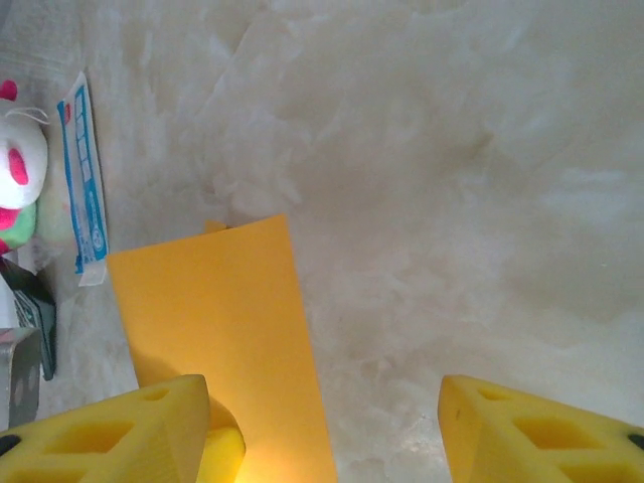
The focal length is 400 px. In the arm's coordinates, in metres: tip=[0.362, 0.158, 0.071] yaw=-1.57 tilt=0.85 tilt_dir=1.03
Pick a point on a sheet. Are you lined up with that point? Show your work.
Sheet: pixel (216, 321)
Where the gripper would land if lowered straight down: (444, 341)
Gap right in the picture ≈ -0.101 m
Gap up in the picture ≈ -0.005 m (measured in the arm's xy plane; from this camera angle, the point appears above the landing spot)
Picture right, in the arm's axes = (cos(yaw), sin(yaw)) = (cos(-1.57), sin(-1.57)) = (0.001, -1.000)
Picture up, in the arm's axes = (-sin(yaw), cos(yaw)) = (1.000, 0.001)
Move = gap right · picture right + gap up · picture up = -0.101 · (0.001, -1.000) + (-0.005) · (1.000, 0.001) = (-0.005, 0.101) m
Goal = tip + move = (0.362, 0.158) + (-0.005, 0.101) = (0.357, 0.259) m
Length of the move = √((-0.005)² + 0.101²) = 0.101 m
Lined up (within 0.02 m)? 0.101 ≥ 0.02, so no
